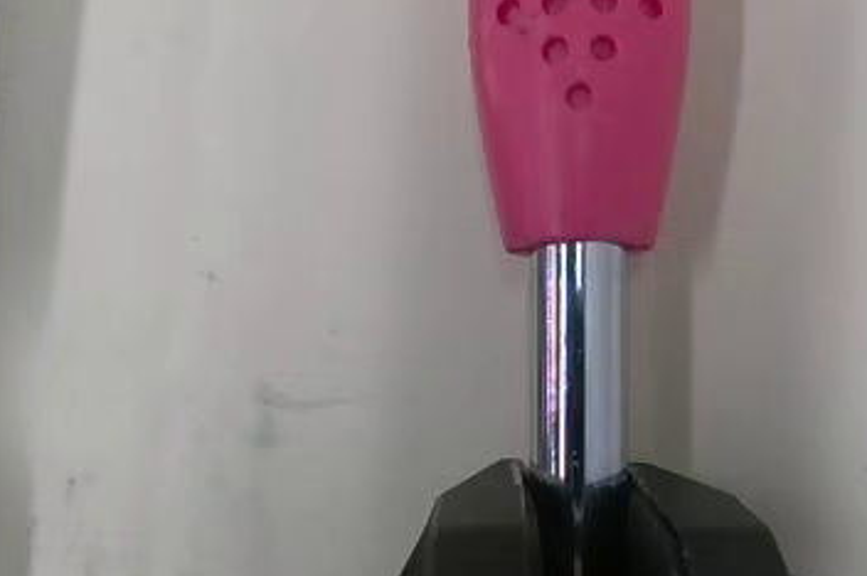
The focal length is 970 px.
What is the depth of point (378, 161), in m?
0.109
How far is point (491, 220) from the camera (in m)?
0.106
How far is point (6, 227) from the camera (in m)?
0.121
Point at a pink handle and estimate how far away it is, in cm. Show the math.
Pixel: (580, 16)
Edge pixels: (471, 34), (688, 34)
Size in pixels = 688 - 471 = 217 px
Physical size ≈ 2.1 cm
Distance from the camera = focal length × physical size / size in pixels = 970 × 2.1 / 217 = 9.4 cm
